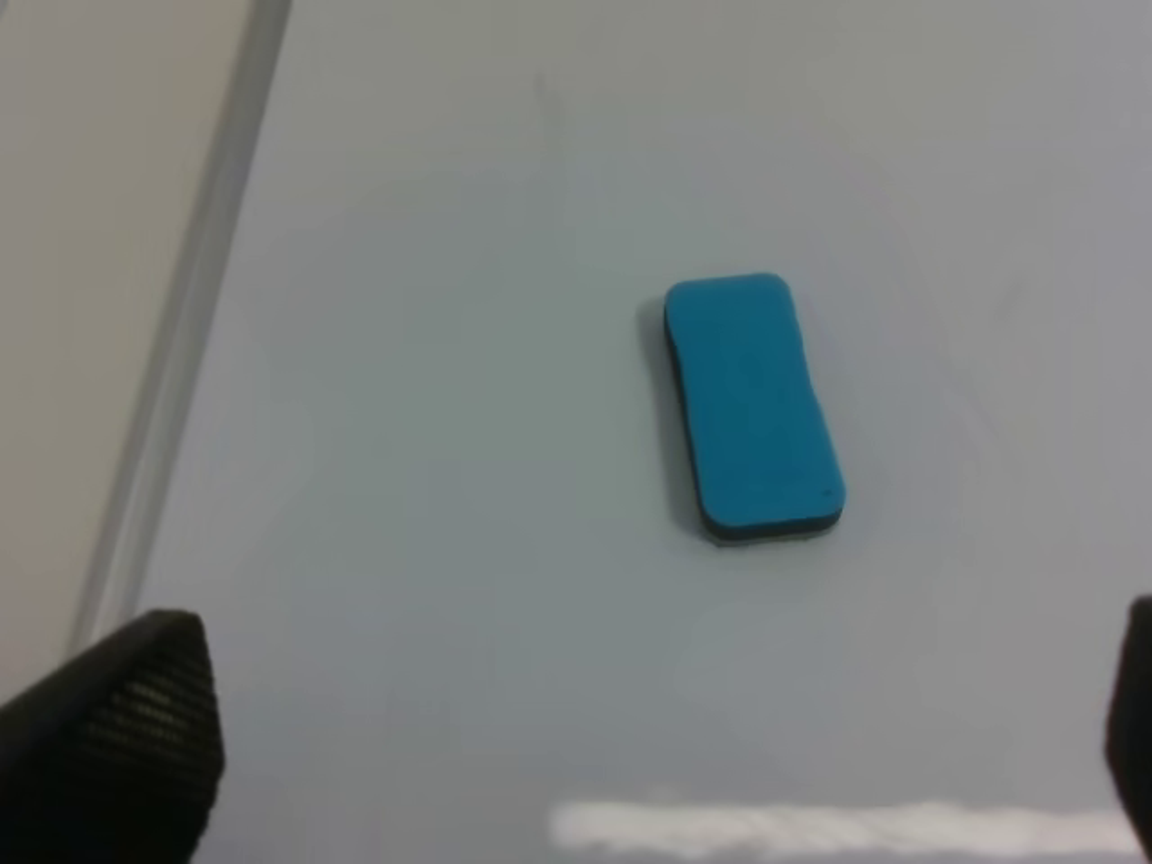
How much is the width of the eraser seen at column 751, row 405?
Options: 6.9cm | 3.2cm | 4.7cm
4.7cm
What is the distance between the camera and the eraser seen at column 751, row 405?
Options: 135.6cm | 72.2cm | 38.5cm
38.5cm
